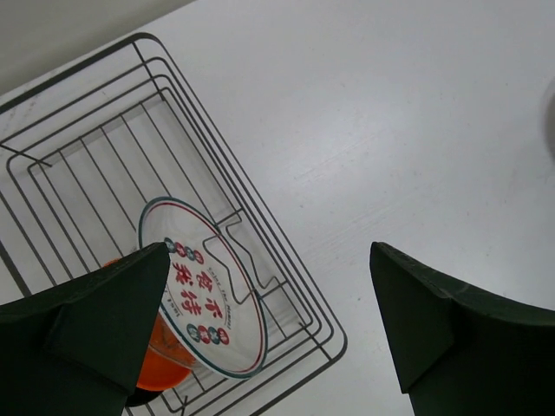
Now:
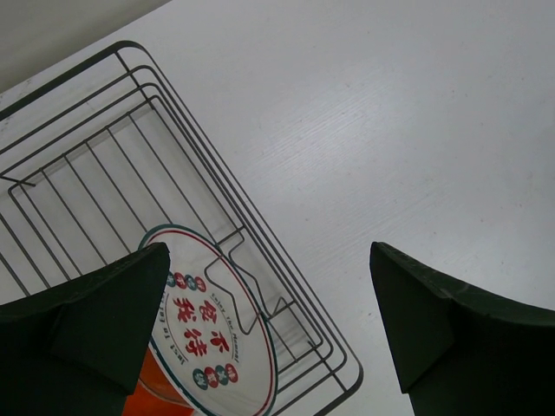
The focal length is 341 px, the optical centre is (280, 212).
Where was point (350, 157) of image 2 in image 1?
[344, 150]
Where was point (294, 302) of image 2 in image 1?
[286, 281]
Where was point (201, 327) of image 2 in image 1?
[197, 292]
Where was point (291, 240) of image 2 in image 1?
[286, 225]
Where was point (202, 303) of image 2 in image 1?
[199, 273]
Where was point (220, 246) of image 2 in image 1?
[219, 226]
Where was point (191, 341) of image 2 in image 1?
[187, 300]
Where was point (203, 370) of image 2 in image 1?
[196, 327]
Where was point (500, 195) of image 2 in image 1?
[485, 191]
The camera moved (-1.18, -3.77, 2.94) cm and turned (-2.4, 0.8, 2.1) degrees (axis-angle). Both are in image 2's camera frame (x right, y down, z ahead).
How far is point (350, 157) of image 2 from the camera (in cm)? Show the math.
Same point in image 1: (344, 150)
Lens distortion: small
With the camera's turn undone = (344, 150) rotated by (2.4, -0.8, -2.1) degrees = (337, 133)
Parallax in y = 133 − 157 = -24 px
Pixels from centre = 133 − 212 = -79 px
Depth = (focal length × move down − pixels from centre × move ahead) / parallax = (341 × (-3.77) − (-79) × 2.94) / (-24) = (-1285.57 − (-232.26)) / (-24) = -1053.31 / (-24) = 43.9 cm
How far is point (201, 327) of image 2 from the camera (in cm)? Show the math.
Same point in image 1: (197, 292)
Lens distortion: small
With the camera's turn undone = (197, 292) rotated by (2.4, -0.8, -2.1) degrees = (195, 280)
Parallax in y = 280 − 327 = -47 px
Pixels from centre = 280 − 212 = 68 px
Depth = (focal length × move down − pixels from centre × move ahead) / parallax = (341 × (-3.77) − 68 × 2.94) / (-47) = (-1285.57 − 199.92) / (-47) = -1485.49 / (-47) = 31.6 cm
